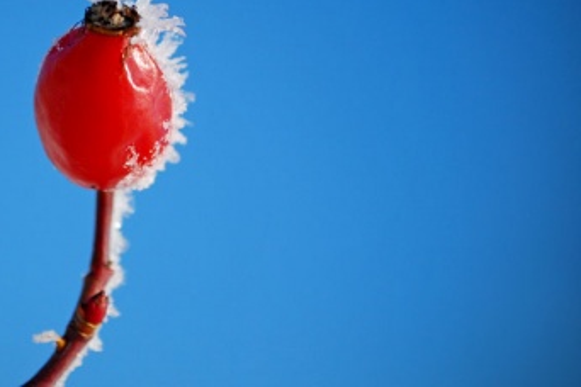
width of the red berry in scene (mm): 13
